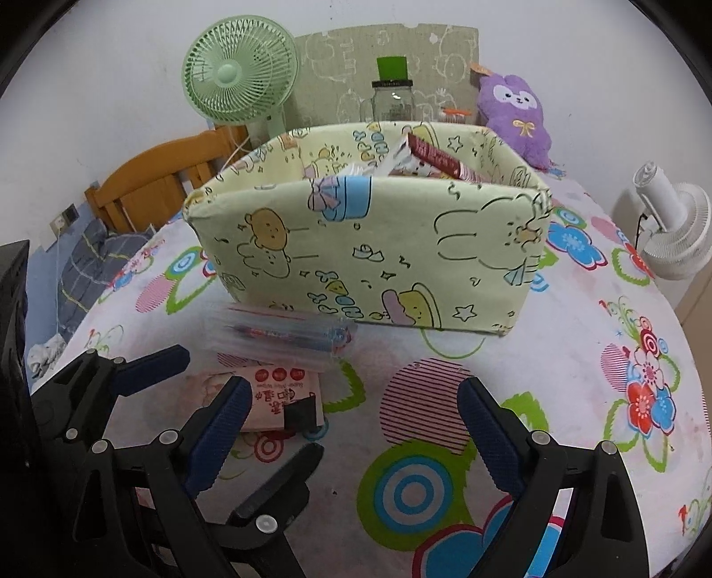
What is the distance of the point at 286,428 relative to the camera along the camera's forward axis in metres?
0.13

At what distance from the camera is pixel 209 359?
0.577 ft

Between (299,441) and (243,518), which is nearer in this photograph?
(243,518)

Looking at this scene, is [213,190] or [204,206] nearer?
[204,206]

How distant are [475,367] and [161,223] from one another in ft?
3.53

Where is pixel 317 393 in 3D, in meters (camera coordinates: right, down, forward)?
(-0.020, 0.049, 0.146)

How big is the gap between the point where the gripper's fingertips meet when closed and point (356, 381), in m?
0.02

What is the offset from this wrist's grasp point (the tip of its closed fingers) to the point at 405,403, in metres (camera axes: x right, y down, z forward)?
(0.026, 0.017, 0.010)

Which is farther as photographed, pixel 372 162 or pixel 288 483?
pixel 372 162

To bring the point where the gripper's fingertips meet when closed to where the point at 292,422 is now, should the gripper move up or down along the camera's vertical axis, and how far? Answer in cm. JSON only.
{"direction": "down", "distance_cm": 2.5}

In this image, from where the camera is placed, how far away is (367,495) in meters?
0.11

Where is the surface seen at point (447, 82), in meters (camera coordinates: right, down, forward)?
(0.197, -0.466, 0.406)

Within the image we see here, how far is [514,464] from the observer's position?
60 millimetres

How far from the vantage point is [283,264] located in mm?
143

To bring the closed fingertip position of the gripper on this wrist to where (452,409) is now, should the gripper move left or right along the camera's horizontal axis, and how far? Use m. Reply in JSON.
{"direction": "right", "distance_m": 0.052}

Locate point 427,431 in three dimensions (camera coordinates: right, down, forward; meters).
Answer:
(0.038, 0.065, 0.126)

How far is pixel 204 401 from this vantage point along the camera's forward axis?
5.52 inches

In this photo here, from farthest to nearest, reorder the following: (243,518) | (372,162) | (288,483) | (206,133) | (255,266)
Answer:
(206,133)
(372,162)
(255,266)
(288,483)
(243,518)

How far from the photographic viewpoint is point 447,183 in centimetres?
9.7

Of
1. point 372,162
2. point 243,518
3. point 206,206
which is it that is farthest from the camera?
point 372,162

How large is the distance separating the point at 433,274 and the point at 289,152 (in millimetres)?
191

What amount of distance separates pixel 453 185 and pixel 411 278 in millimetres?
53

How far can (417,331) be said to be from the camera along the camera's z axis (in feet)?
0.56

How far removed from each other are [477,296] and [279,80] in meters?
0.43

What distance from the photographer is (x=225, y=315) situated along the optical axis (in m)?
0.17

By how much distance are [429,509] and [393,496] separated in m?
0.02

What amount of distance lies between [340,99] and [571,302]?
592 millimetres
